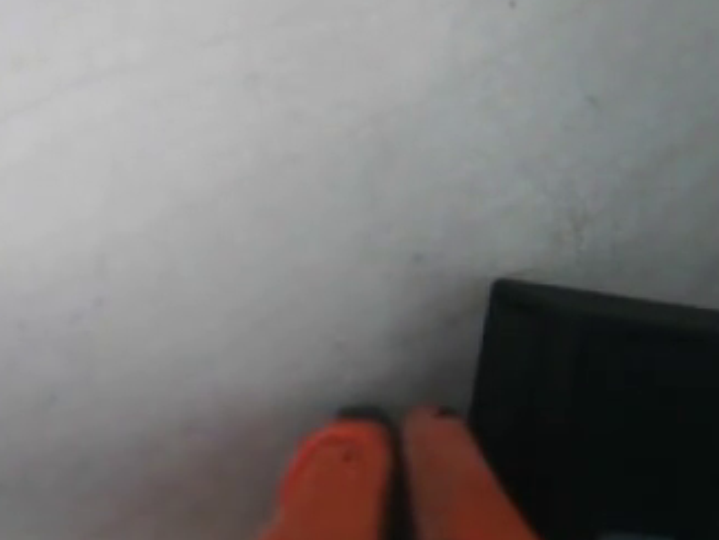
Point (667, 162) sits 14.0 cm from the camera.
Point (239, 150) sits 12.5 cm from the camera.
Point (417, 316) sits 13.4 cm from the camera.
